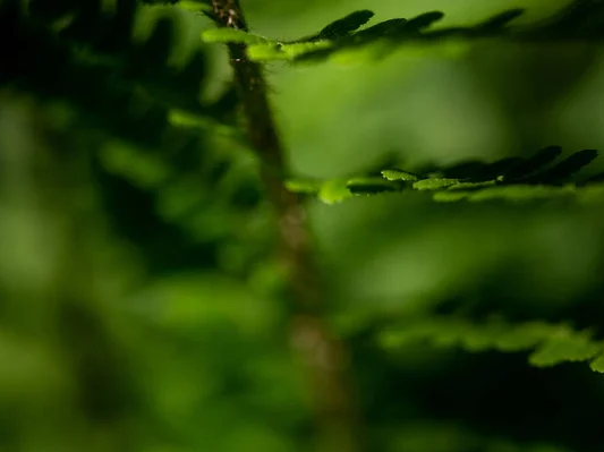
(1) How long is the green leaflet at (231, 36) physically? Give it in centimetres.
Solution: 1.1 centimetres.
(2) How far from the camera would you say the green leaflet at (231, 36) is? Give it in centimetres.
Solution: 19.5 centimetres.
